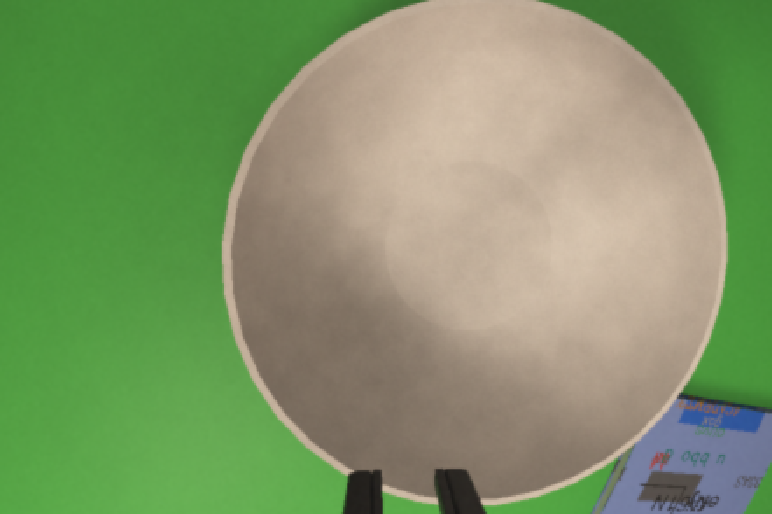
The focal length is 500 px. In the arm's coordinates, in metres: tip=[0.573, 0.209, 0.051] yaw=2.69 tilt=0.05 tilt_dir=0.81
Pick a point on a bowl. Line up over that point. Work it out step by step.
Bowl: at (475, 249)
Going straight down, the gripper lands at: (397, 365)
Gap right in the image ≈ 0.033 m
Gap up in the image ≈ 0.048 m
Image right, in the arm's axes = (cos(yaw), sin(yaw)) = (cos(2.69), sin(2.69)) = (-0.900, 0.436)
Image up, in the arm's axes = (-sin(yaw), cos(yaw)) = (-0.436, -0.900)
Move = gap right × image right + gap up × image up = 0.033 × (-0.900, 0.436) + 0.048 × (-0.436, -0.900) = (-0.051, -0.029) m
New position = tip + move = (0.573, 0.209) + (-0.051, -0.029) = (0.522, 0.180) m
Distance to move = √((-0.051)² + (-0.029)²) = 0.059 m
Lined up to begin with (within 0.02 m)? 0.059 ≥ 0.02, so no
